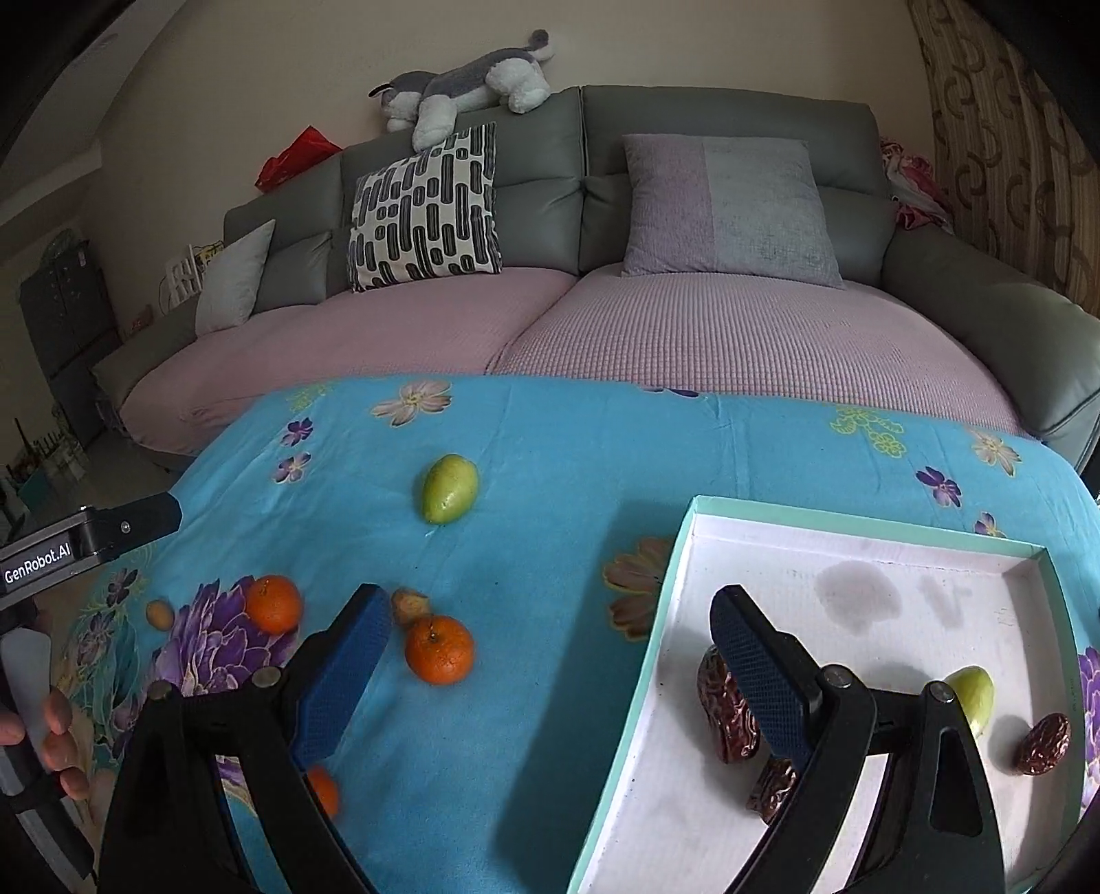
Which one is closer up, the green fruit located at (452,479) or the orange located at (441,650)? Return JSON.
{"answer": "orange"}
how wide is the green fruit located at (452,479), more than 1.9 centimetres? Return JSON.
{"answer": true}
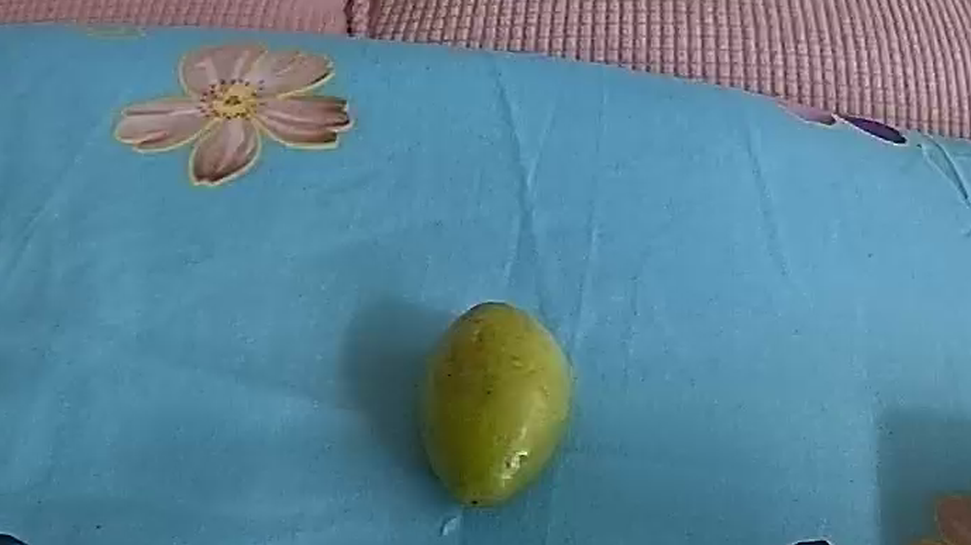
how wide is the green mango located at (493,399), more than 5 centimetres? Return JSON.
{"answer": false}
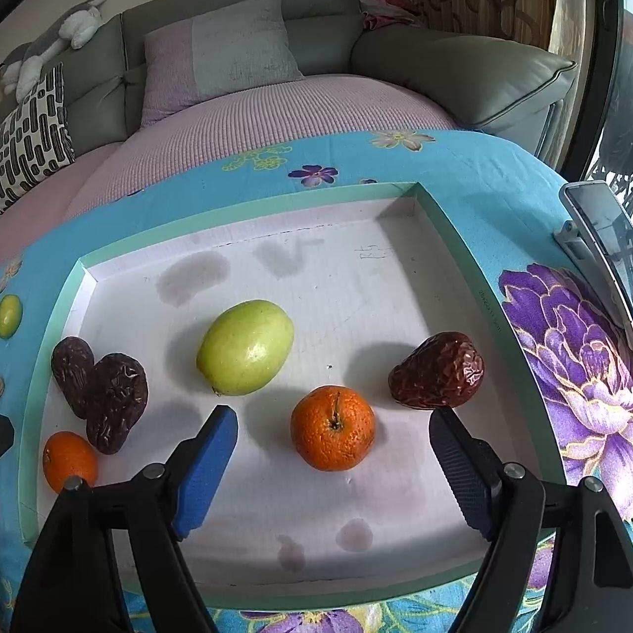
how wide is the orange located at (333,421), more than 8 centimetres? Return JSON.
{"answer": false}
